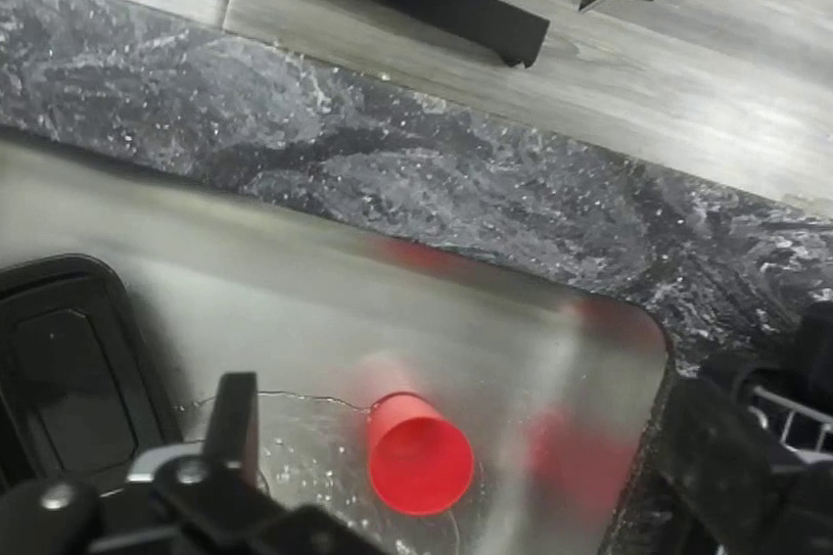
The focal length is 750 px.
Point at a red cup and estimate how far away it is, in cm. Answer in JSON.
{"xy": [419, 455], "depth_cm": 54.8}
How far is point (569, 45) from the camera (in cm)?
127.7
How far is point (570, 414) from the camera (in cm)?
61.1
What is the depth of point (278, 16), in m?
1.234
